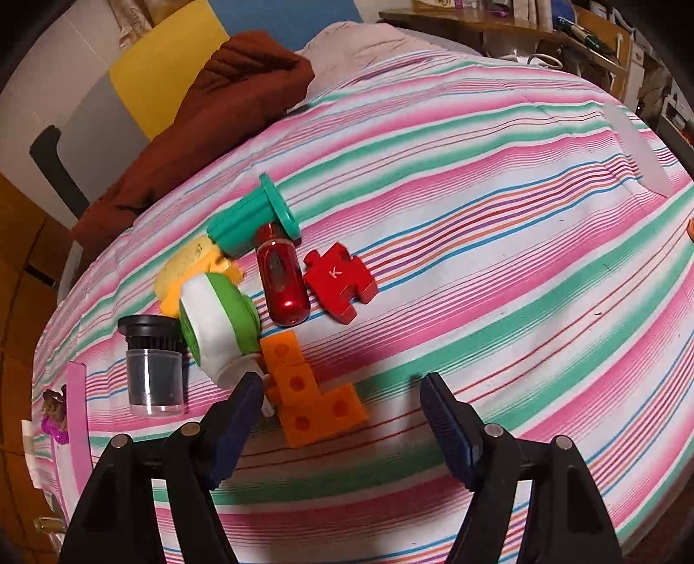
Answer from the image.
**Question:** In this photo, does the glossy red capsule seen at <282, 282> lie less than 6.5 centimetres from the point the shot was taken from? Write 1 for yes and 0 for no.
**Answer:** 0

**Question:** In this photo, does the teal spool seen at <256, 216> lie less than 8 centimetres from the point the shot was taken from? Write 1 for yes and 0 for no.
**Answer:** 0

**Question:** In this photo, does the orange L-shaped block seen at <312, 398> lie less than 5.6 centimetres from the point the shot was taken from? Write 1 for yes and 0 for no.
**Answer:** 0

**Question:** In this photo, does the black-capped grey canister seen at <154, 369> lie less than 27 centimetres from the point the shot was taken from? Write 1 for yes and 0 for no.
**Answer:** 1

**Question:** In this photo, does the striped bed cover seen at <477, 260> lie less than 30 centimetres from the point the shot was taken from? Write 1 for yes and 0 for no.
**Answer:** 1

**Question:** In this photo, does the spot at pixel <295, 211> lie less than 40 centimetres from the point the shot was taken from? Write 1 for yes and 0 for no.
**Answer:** 1

